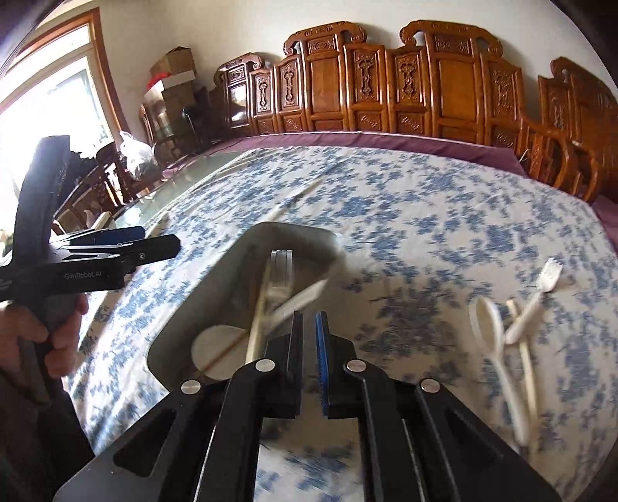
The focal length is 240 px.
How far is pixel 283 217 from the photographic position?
0.384 meters

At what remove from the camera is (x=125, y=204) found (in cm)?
112.5

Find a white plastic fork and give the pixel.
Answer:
(537, 297)

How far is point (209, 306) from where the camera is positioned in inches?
9.44

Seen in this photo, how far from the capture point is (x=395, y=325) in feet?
0.694

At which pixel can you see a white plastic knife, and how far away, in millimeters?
(305, 297), 228 millimeters

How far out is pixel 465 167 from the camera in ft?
1.384

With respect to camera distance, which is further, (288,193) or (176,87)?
(176,87)

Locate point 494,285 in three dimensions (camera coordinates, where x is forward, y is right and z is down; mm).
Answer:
(211, 216, 28)

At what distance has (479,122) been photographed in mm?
745

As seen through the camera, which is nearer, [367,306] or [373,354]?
[373,354]

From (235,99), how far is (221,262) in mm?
1744

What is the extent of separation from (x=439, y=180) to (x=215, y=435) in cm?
48.7

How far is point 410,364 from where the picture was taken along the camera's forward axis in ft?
0.594

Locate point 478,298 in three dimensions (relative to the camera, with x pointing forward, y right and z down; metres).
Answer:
(0.185, 0.165, 0.036)

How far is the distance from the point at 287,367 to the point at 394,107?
1.261m

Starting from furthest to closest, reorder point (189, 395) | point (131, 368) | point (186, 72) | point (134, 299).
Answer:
point (186, 72)
point (134, 299)
point (131, 368)
point (189, 395)

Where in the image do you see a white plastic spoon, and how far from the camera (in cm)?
(491, 328), 17.8 cm

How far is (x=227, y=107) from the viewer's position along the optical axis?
1.490m

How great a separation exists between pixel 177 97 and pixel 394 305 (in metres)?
2.106
